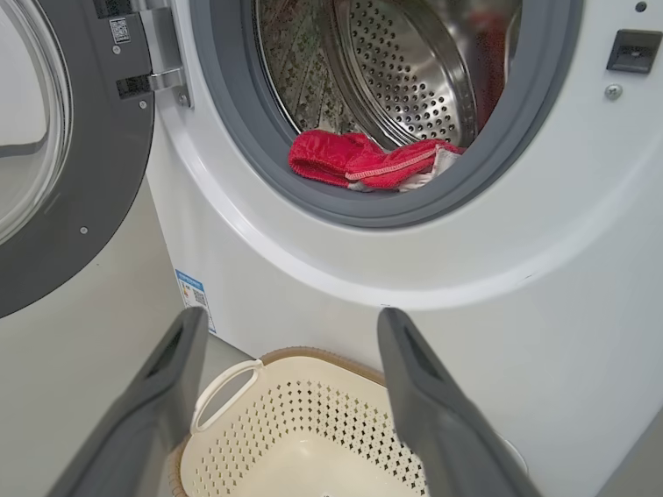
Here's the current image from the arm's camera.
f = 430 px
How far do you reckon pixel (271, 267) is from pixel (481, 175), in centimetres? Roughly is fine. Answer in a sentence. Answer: It's about 26 centimetres.
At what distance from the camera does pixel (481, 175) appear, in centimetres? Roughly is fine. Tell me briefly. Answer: Depth: 33 centimetres.
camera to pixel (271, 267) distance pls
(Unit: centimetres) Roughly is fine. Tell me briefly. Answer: Maybe 49 centimetres.
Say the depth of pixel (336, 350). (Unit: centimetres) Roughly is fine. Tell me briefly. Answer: Around 50 centimetres.
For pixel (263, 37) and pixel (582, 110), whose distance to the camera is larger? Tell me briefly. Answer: Pixel (263, 37), I'd say.
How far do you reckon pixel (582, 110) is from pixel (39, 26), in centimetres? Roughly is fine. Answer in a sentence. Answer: It comes to 42 centimetres.
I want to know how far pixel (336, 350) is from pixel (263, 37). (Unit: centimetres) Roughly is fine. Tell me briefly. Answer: Roughly 37 centimetres in a straight line.
